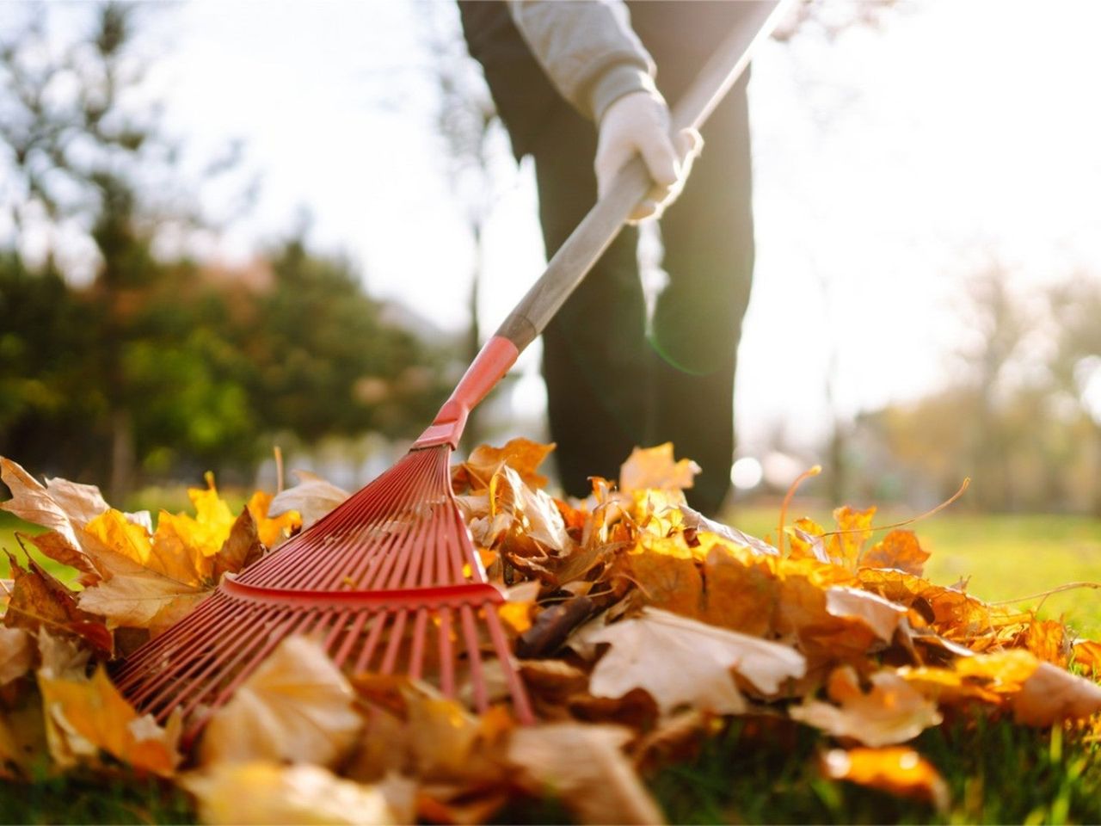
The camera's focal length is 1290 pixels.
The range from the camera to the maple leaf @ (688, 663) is 977 mm.
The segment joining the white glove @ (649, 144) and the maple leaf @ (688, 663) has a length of 717 mm.
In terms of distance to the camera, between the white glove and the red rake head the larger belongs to the white glove.
